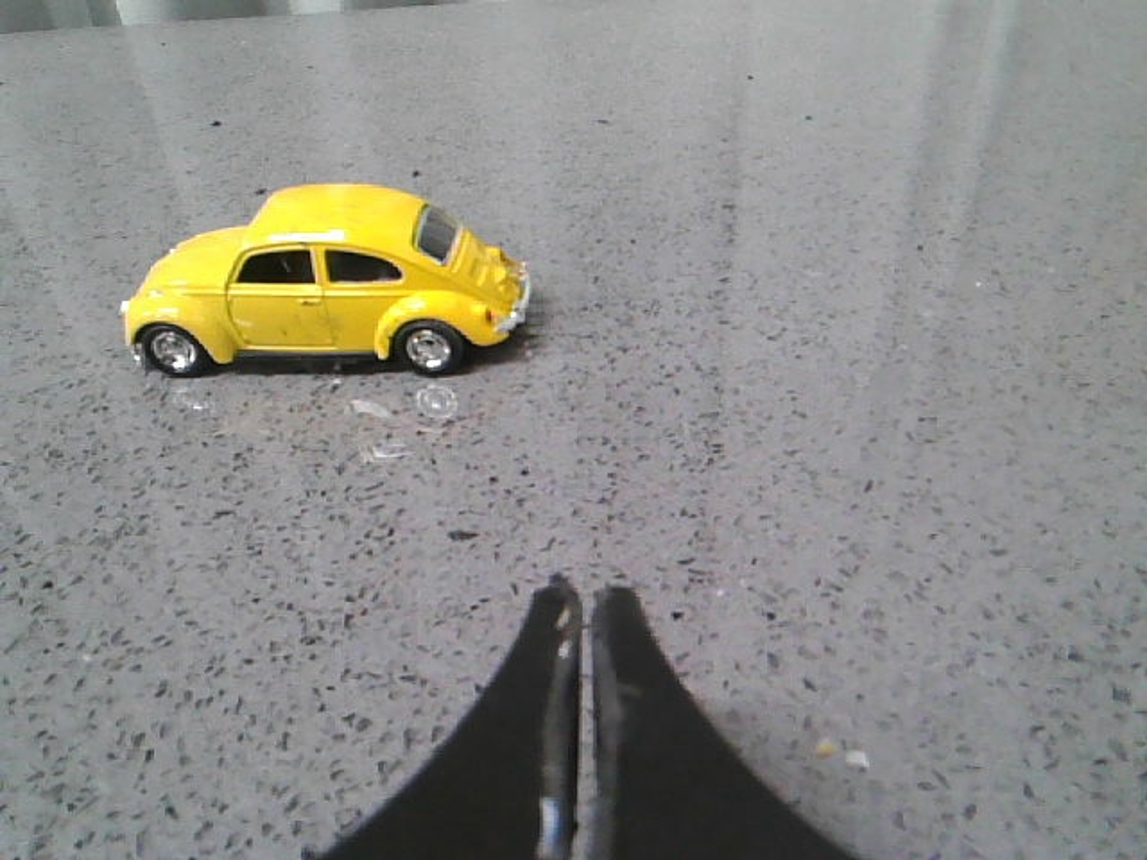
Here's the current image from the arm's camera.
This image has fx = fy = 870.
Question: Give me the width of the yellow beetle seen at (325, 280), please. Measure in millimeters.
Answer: Maybe 47 millimeters.

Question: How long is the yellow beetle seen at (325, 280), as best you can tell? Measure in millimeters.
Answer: Roughly 105 millimeters at its longest.

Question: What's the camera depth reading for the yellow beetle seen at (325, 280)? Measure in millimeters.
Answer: 228 millimeters.

